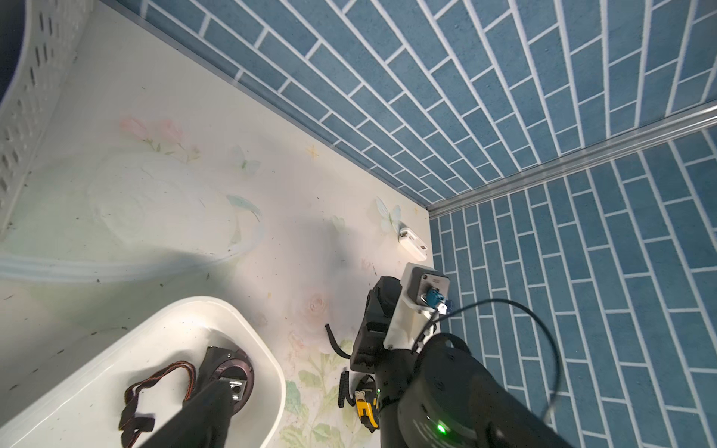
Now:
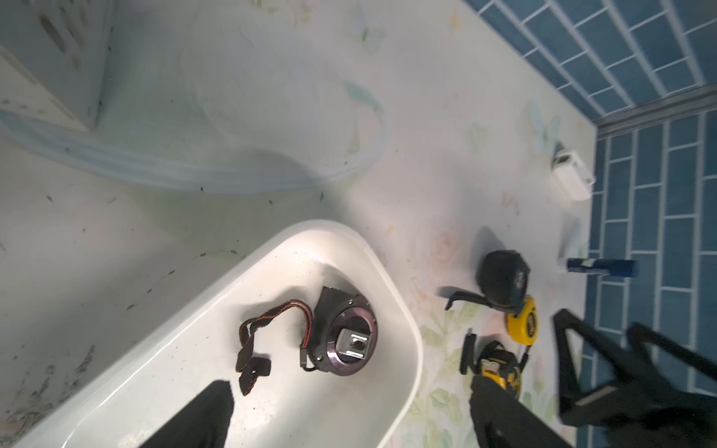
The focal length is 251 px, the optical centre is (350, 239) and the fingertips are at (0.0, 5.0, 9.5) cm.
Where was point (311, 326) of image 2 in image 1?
[194, 381]
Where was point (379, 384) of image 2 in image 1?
[252, 420]
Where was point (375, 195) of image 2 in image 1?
[255, 271]
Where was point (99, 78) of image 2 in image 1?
[13, 206]
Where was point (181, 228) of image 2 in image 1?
[75, 314]
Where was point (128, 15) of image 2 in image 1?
[46, 162]
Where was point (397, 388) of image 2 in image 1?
[265, 421]
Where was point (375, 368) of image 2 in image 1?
[250, 407]
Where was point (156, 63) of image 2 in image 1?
[66, 193]
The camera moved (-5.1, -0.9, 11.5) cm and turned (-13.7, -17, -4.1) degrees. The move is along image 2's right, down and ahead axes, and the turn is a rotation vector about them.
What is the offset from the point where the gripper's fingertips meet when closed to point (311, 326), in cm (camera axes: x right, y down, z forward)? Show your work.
In image 1: (194, 381)
Lens distortion: small, but non-square pixels can throw off triangulation
Estimated depth ≈ 21.1 cm
Right of the camera ≈ -3.3 cm
Down from the camera ≈ 6.8 cm
From the fingertips = (right, down, depth) - fingertips = (-3.3, 6.8, 21.1) - (0.0, 5.0, 9.5) = (-3.3, 1.8, 11.6) cm
Between the fingers? no
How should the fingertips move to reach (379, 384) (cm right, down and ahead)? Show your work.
In image 1: (252, 420)
Lens distortion: small
With the camera's turn undone = (252, 420) rotated by (13.7, 17, 4.1) degrees = (329, 329)
Disparity in y = 329 - 384 = -55 px
Pixels from centre = 329 - 239 = 90 px
Depth = (focal length × move down - pixels from centre × move ahead) / disparity = (251 × (-0.9) - 90 × 11.5) / (-55) = (-225.9 - 1035) / (-55) = -1260.9 / (-55) = 22.9 cm
Right of the camera ≈ 2.7 cm
Down from the camera ≈ 12.3 cm
From the fingertips = (right, down, depth) - fingertips = (2.7, 12.3, 22.9) - (0.0, 5.0, 9.5) = (2.7, 7.3, 13.4) cm
Between the fingers? no
